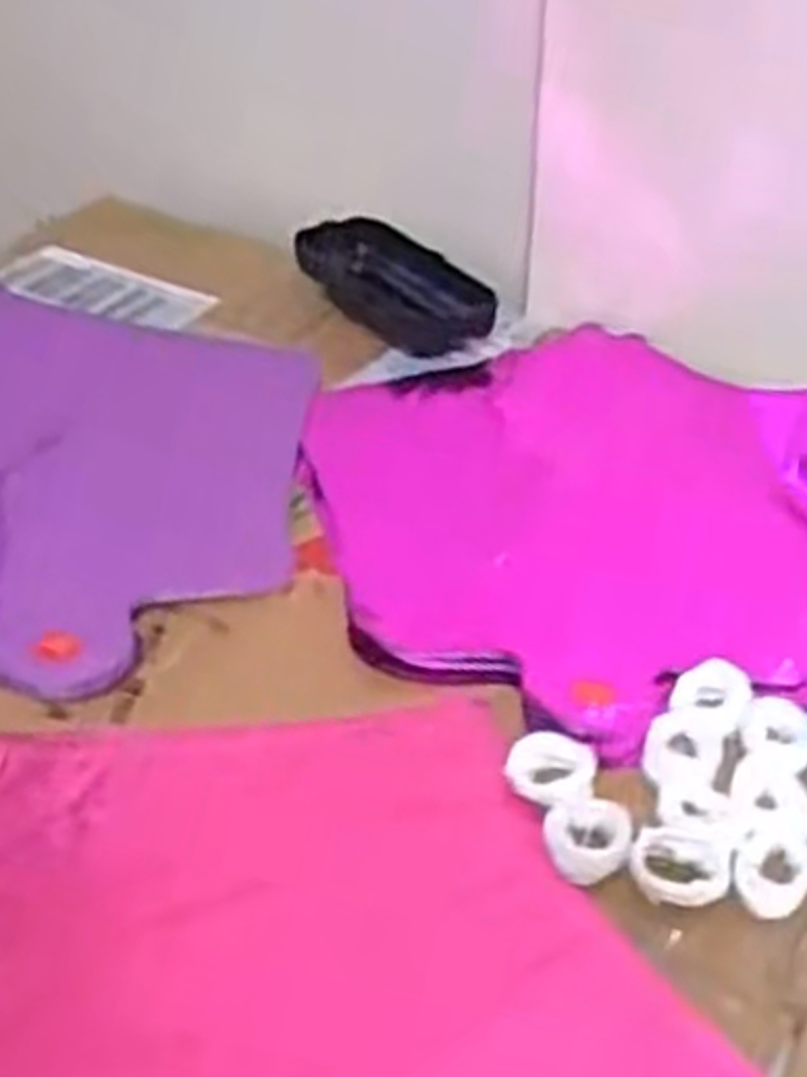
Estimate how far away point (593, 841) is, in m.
0.409
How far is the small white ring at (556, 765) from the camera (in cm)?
42.9
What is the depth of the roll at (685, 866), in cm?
41.2
